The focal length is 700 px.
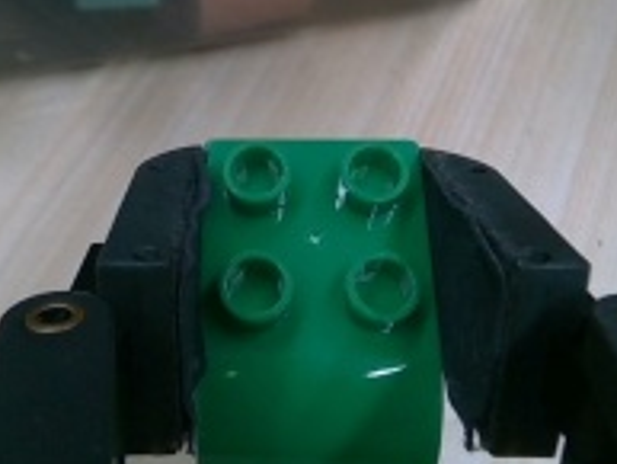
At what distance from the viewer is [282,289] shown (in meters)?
0.091

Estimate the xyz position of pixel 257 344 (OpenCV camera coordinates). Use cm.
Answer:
(-0.7, 1.4, 9.0)

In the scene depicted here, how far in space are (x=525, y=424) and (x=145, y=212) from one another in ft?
0.168

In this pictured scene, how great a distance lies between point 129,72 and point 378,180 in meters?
0.103

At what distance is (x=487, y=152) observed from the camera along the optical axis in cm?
19.2

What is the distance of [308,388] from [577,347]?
0.103 ft

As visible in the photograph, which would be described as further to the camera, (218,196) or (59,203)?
(59,203)

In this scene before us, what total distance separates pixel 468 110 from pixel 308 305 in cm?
12.1

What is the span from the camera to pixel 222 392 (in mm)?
88

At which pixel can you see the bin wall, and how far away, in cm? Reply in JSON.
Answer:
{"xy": [59, 30], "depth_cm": 16.4}

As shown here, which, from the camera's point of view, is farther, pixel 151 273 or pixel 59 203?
pixel 59 203

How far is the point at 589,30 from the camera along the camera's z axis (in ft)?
0.715

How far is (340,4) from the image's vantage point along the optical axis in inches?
7.44

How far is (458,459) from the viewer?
0.515 ft

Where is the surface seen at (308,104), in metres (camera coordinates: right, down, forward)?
(0.000, -0.035, 0.190)

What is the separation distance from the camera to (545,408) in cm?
8.2

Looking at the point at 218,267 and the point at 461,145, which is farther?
the point at 461,145

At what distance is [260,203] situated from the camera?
0.098 metres
